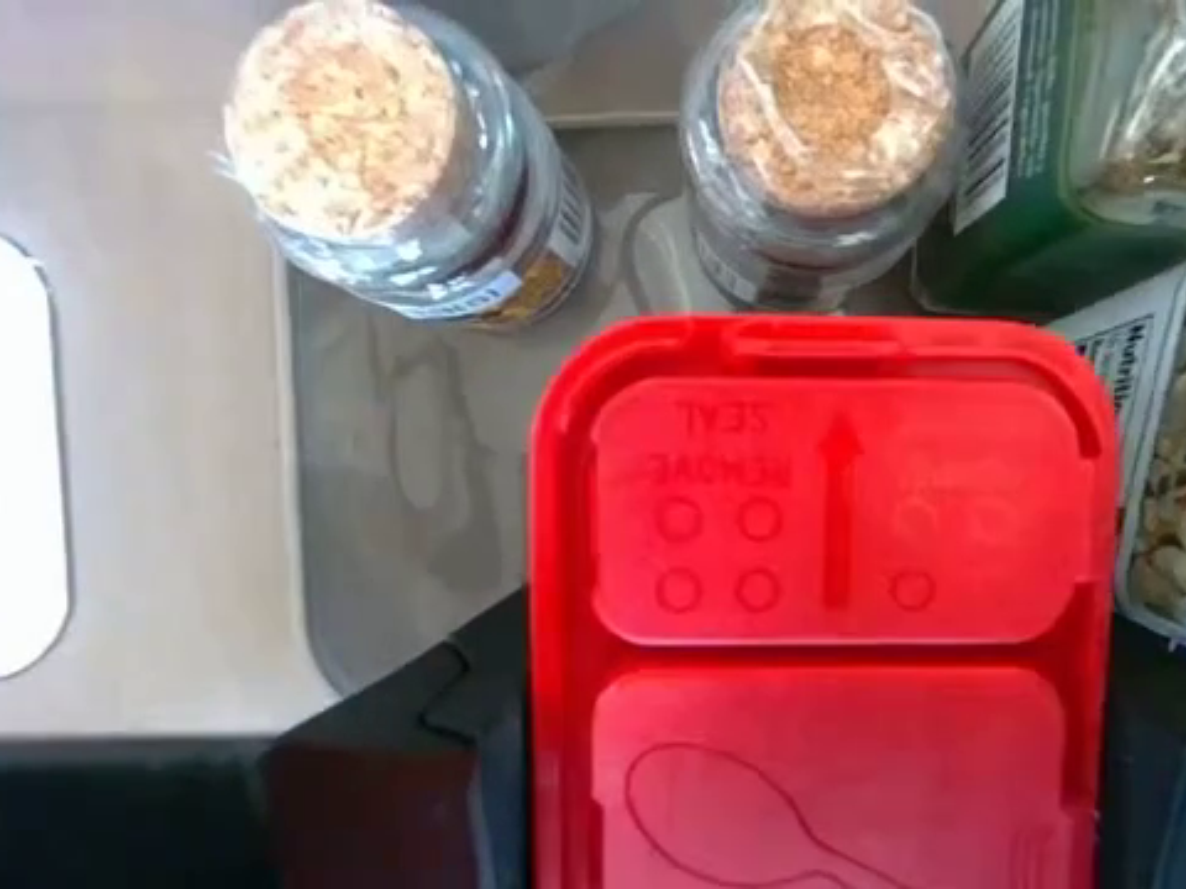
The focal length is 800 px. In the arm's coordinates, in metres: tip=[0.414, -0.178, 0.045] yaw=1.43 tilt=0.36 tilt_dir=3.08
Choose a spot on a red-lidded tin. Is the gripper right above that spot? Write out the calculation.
Red-lidded tin: pixel (821, 569)
Going straight down, the gripper lands at: (791, 576)
Error right in the image ≈ 0.000 m
Error up in the image ≈ 0.008 m
Image right, in the arm's axes = (cos(yaw), sin(yaw)) = (cos(1.43), sin(1.43)) = (0.140, 0.990)
Image up, in the arm's axes = (-sin(yaw), cos(yaw)) = (-0.990, 0.140)
Move = error right × image right + error up × image up = 0.000 × (0.140, 0.990) + 0.008 × (-0.990, 0.140) = (-0.008, 0.001) m
Goal = tip + move = (0.414, -0.178) + (-0.008, 0.001) = (0.406, -0.177) m
Length of the move = √((-0.008)² + 0.001²) = 0.008 m
Lined up (within 0.02 m)? 0.008 < 0.02, so yes
